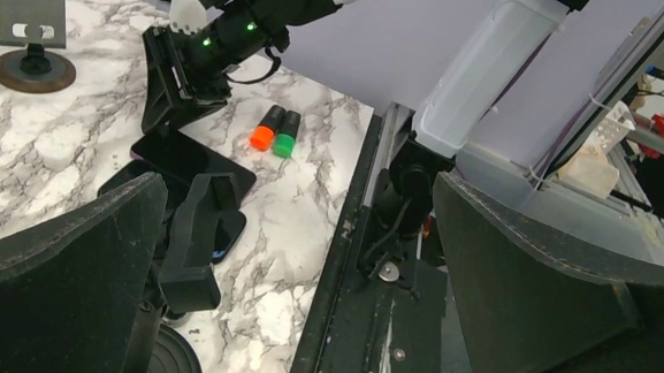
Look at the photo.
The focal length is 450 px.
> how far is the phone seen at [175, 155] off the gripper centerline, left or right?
The TCP must translate sideways to align with the phone seen at [175, 155], by 16.8 centimeters to the left.
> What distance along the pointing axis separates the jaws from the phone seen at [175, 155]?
Along where the gripper points, the separation between its tips and the phone seen at [175, 155] is 24.3 centimeters.
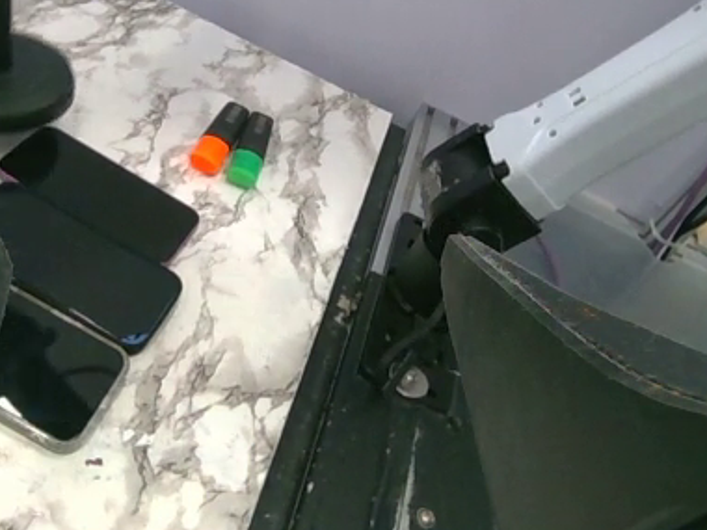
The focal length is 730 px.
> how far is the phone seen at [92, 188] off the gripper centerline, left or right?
The TCP must translate sideways to align with the phone seen at [92, 188], by 11.7 centimeters to the left.
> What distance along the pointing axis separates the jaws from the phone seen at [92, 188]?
Along where the gripper points, the separation between its tips and the phone seen at [92, 188] is 25.5 centimeters.
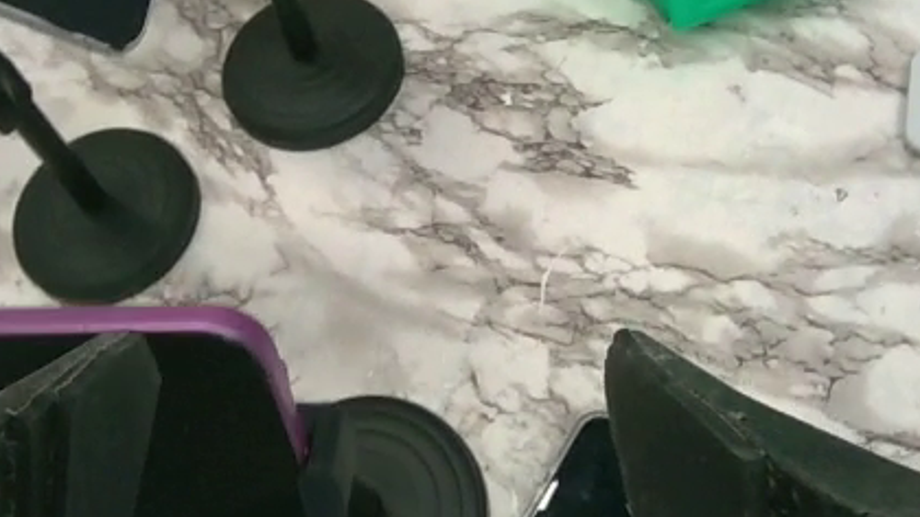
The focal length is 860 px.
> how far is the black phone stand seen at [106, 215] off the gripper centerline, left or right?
The TCP must translate sideways to align with the black phone stand seen at [106, 215], by 16.3 centimeters to the left.
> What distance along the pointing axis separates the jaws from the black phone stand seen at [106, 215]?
Along where the gripper points, the separation between its tips and the black phone stand seen at [106, 215] is 24.5 centimeters.
